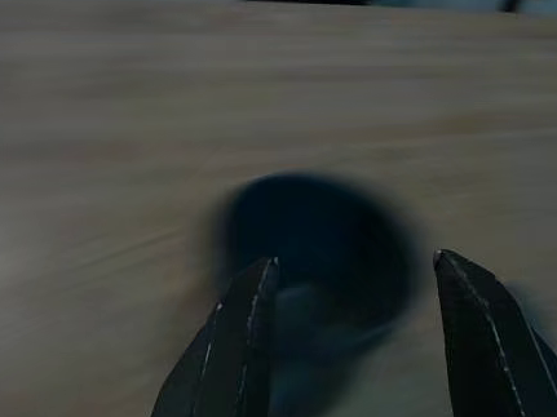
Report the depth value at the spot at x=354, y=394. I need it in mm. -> Close to 218 millimeters.
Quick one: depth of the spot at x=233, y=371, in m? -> The depth is 0.073 meters.
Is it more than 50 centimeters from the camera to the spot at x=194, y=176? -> No
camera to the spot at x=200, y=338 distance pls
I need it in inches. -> That's 3.5 inches.
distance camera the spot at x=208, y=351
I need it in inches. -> Around 3.2 inches.
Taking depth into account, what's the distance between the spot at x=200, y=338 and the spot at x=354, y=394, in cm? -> Around 14.8 centimeters, point to point.
